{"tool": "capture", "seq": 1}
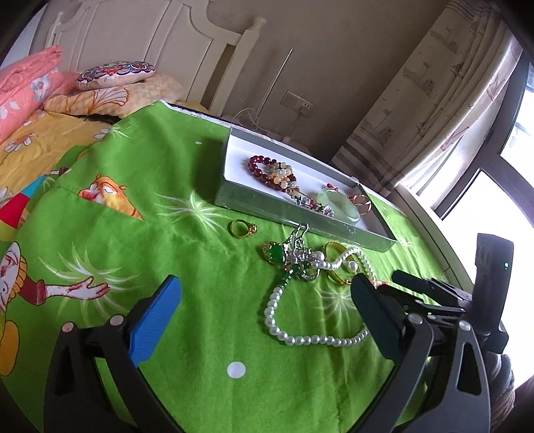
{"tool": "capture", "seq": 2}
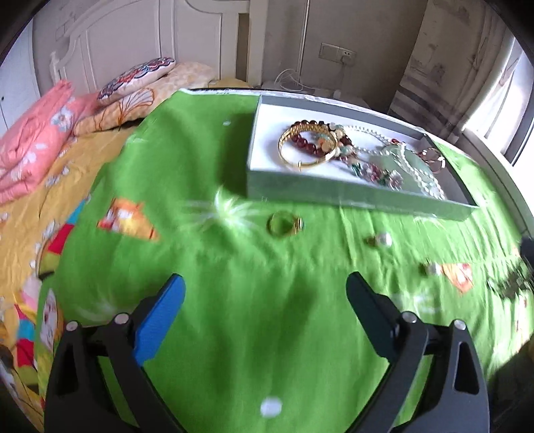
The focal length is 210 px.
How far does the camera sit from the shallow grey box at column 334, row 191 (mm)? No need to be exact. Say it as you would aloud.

One hundred fifty-seven millimetres

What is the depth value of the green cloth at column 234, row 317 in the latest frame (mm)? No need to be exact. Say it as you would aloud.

One hundred thirteen millimetres

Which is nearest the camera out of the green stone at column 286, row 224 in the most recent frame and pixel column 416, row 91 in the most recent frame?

The green stone at column 286, row 224 in the most recent frame

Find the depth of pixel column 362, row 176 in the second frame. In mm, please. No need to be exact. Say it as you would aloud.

One hundred ninety-five millimetres

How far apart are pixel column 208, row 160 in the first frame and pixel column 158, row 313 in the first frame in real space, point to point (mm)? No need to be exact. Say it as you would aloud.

Two hundred twenty millimetres

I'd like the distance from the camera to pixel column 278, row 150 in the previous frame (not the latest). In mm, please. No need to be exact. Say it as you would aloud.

Three hundred forty-eight millimetres

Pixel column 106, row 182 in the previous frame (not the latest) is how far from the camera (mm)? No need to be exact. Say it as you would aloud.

One hundred forty-seven millimetres

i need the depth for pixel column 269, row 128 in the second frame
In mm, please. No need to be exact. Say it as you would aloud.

Two hundred thirty-four millimetres

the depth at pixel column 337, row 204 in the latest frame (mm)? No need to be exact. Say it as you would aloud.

One hundred sixty-nine millimetres

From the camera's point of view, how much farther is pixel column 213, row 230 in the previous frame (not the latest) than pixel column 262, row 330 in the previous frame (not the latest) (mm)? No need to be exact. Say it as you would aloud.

Forty-eight millimetres

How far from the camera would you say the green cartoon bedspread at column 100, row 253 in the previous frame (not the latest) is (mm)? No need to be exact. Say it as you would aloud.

One hundred eleven millimetres

